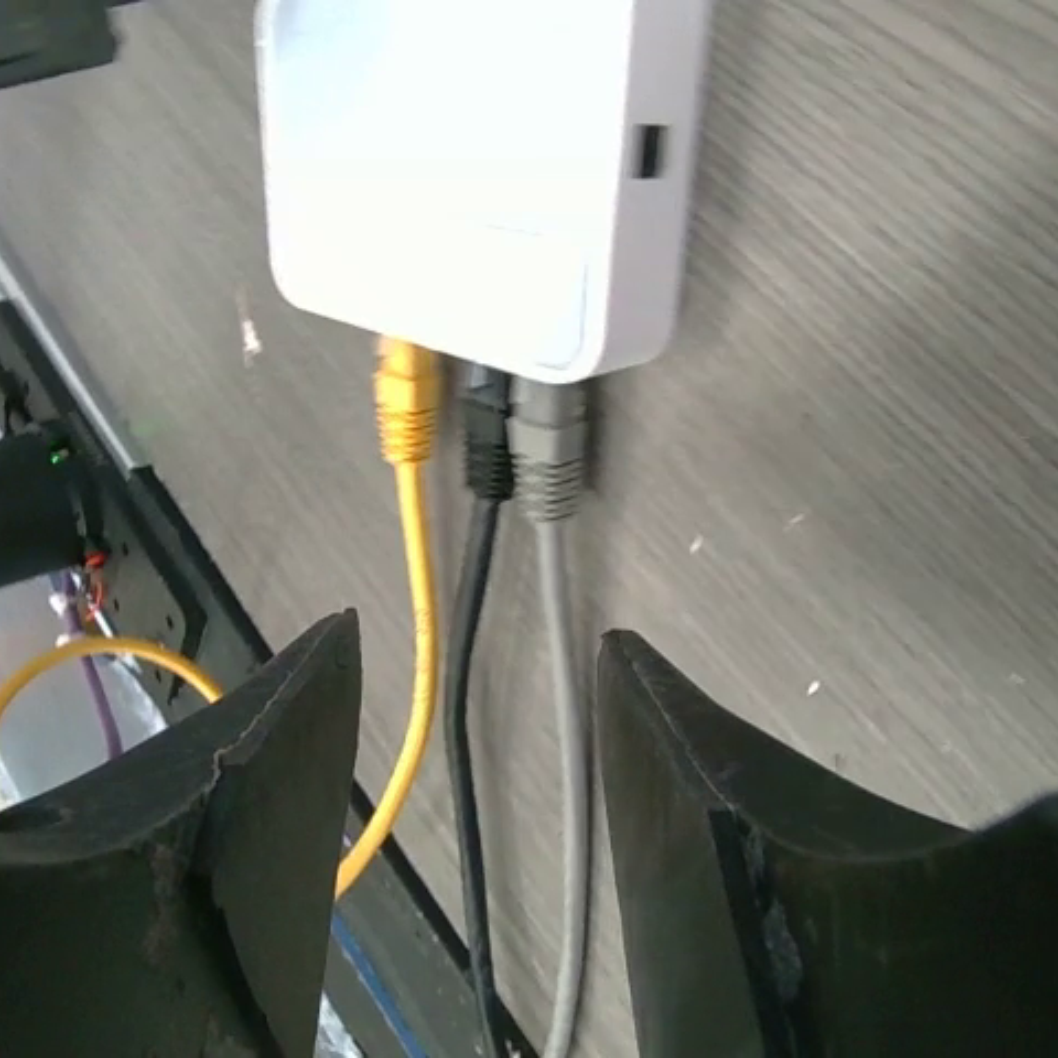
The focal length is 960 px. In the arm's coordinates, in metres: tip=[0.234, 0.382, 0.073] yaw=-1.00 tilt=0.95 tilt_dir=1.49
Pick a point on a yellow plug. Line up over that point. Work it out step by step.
Yellow plug: at (404, 406)
Going straight down, the gripper lands at: (702, 544)
Gap right in the picture ≈ -0.073 m
Gap up in the picture ≈ 0.017 m
Picture right, in the arm's axes = (cos(yaw), sin(yaw)) = (cos(-1.00), sin(-1.00)) = (0.540, -0.841)
Picture up, in the arm's axes = (-sin(yaw), cos(yaw)) = (0.841, 0.540)
Move = gap right * picture right + gap up * picture up = -0.073 * (0.540, -0.841) + 0.017 * (0.841, 0.540) = (-0.025, 0.071) m
Target = tip + move = (0.234, 0.382) + (-0.025, 0.071) = (0.209, 0.453) m
Distance to move = sqrt((-0.025)^2 + 0.071^2) = 0.075 m
Lined up to begin with (within 0.02 m)? 0.075 >= 0.02, so no
